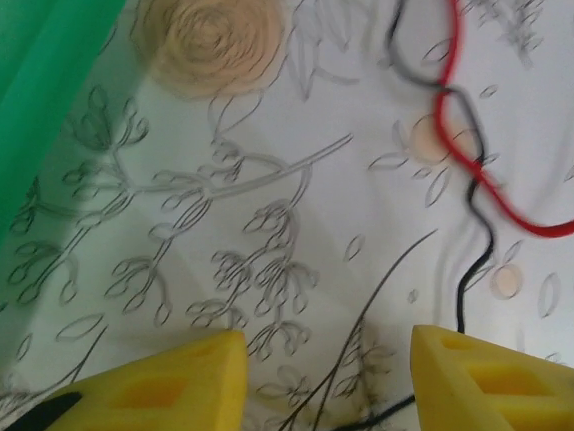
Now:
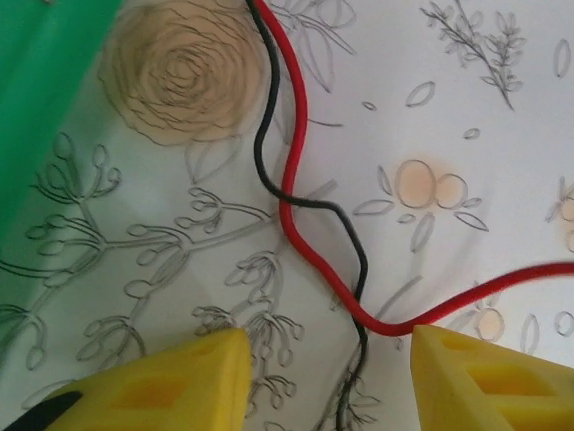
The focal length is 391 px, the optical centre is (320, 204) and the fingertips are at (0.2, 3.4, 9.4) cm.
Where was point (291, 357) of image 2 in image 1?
[306, 305]
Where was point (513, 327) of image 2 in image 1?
[531, 286]
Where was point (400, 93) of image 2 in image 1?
[416, 51]
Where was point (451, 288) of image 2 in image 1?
[468, 242]
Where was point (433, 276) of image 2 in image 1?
[449, 231]
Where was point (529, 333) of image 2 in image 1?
[548, 292]
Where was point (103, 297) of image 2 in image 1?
[130, 238]
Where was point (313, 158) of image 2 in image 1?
[329, 113]
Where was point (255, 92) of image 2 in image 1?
[276, 49]
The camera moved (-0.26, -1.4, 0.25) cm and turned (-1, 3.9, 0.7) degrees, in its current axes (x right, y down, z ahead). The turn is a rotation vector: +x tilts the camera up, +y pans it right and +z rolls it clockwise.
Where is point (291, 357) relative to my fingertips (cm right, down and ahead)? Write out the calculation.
Match in image 1: (306, 305)
Lens distortion: small
With the camera's turn undone = (306, 305) rotated by (1, -3.9, -0.7) degrees = (281, 299)
Parallax in y = 299 − 357 = -58 px
Pixels from centre = 299 − 204 = 95 px
Depth = (focal length × move down − pixels from centre × move ahead) ÷ parallax = (391 × (-1.4) − 95 × 0.25) ÷ (-58) = (-547.4 − 23.75) ÷ (-58) = -571.15 ÷ (-58) = 9.8 cm
Right of the camera = (x − centre x) × depth ÷ focal length = (291 − 320) × 9.8 ÷ 391 = -0.7 cm
Down from the camera = (y − centre y) × depth ÷ focal length = (357 − 204) × 9.8 ÷ 391 = 3.8 cm
Offset = (right, down, depth) − fingertips = (-0.7, 3.8, 9.8) − (0.2, 3.4, 9.4) = (-0.9, 0.4, 0.4) cm
If I closed now, would that point be between the fingertips? yes
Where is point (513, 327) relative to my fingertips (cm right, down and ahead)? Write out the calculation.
Match in image 1: (531, 286)
Lens distortion: small
With the camera's turn undone = (531, 286) rotated by (1, -3.9, -0.7) degrees = (498, 274)
Parallax in y = 274 − 327 = -53 px
Pixels from centre = 274 − 204 = 70 px
Depth = (focal length × move down − pixels from centre × move ahead) ÷ parallax = (391 × (-1.4) − 70 × 0.25) ÷ (-53) = (-547.4 − 17.5) ÷ (-53) = -564.9 ÷ (-53) = 10.7 cm
Right of the camera = (x − centre x) × depth ÷ focal length = (513 − 320) × 10.7 ÷ 391 = 5.3 cm
Down from the camera = (y − centre y) × depth ÷ focal length = (327 − 204) × 10.7 ÷ 391 = 3.4 cm
Offset = (right, down, depth) − fingertips = (5.3, 3.4, 10.7) − (0.2, 3.4, 9.4) = (5.1, 0.0, 1.3) cm
If I closed now, would that point be between the fingertips? no
